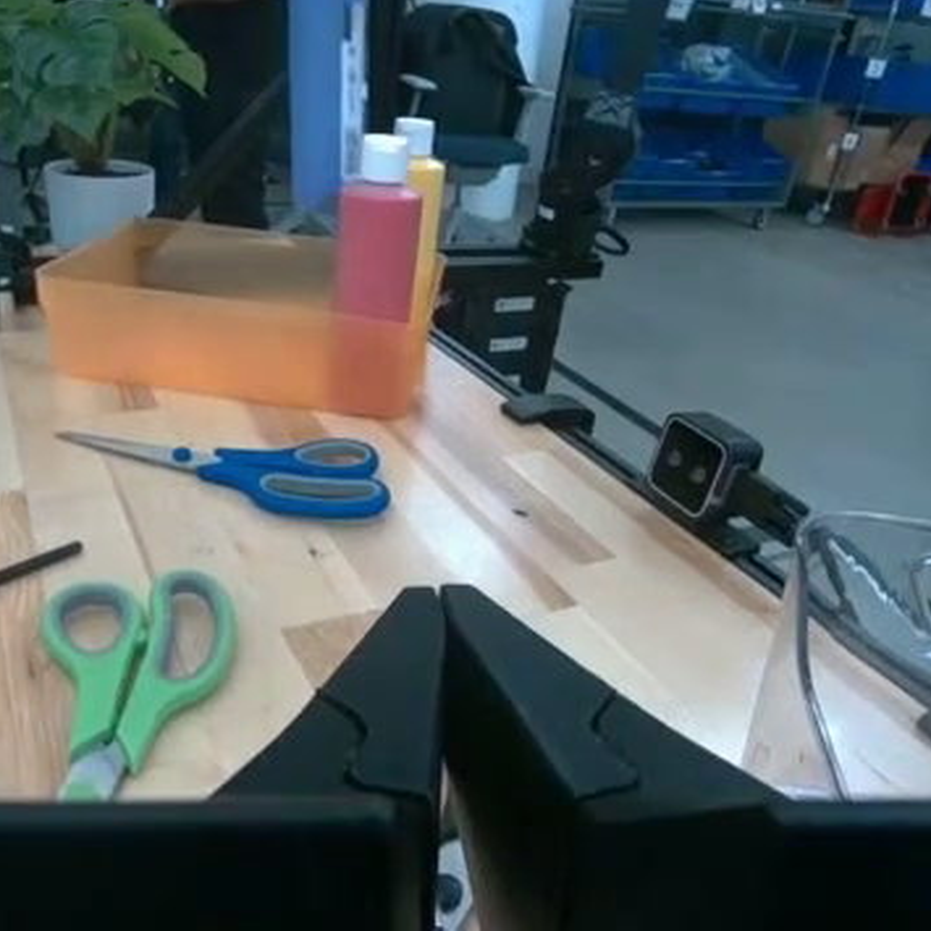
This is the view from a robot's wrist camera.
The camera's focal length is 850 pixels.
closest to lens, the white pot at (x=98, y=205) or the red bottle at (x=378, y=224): red bottle
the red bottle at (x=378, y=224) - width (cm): 4.6
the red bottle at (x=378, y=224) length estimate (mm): 105
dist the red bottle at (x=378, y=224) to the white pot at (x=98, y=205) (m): 0.354
